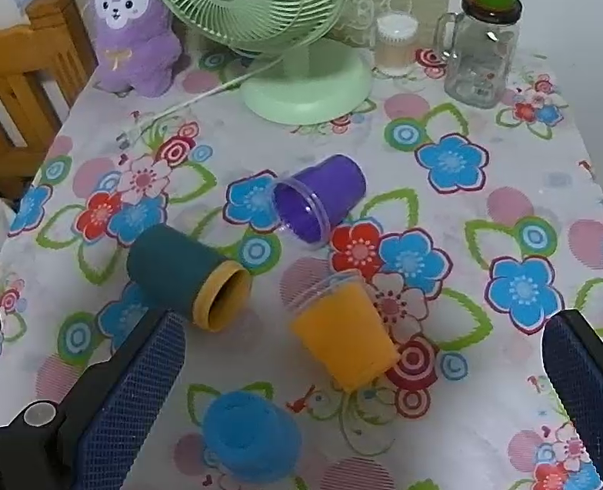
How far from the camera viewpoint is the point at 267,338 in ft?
1.38

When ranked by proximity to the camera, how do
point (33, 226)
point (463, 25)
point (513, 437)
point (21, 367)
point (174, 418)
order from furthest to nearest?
point (33, 226)
point (463, 25)
point (21, 367)
point (174, 418)
point (513, 437)

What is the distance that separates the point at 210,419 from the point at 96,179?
1.210ft

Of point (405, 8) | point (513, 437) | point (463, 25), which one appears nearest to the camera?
point (513, 437)

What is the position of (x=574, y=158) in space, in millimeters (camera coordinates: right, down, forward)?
(329, -98, 496)

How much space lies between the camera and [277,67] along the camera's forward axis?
0.60m

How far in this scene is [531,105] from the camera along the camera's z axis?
21.80 inches

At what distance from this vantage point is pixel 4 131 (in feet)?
2.81

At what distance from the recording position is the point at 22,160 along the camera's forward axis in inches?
34.82

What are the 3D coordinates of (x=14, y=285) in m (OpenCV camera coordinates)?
(-0.332, 0.056, 0.475)

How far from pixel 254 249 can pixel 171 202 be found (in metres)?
0.12

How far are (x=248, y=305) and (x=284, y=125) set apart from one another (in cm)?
24.2

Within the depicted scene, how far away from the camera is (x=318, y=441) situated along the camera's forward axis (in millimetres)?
366

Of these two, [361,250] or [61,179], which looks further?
[61,179]

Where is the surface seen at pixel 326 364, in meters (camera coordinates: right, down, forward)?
(0.018, 0.094, 0.367)

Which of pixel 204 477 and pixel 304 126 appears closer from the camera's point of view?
pixel 204 477

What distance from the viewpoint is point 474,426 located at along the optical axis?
1.162ft

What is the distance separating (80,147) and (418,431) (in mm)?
538

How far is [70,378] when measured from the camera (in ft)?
1.36

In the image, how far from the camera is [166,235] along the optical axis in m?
0.43

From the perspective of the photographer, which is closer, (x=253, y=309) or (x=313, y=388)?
(x=313, y=388)

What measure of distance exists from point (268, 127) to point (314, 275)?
216mm

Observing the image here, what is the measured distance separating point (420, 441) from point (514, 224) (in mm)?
244
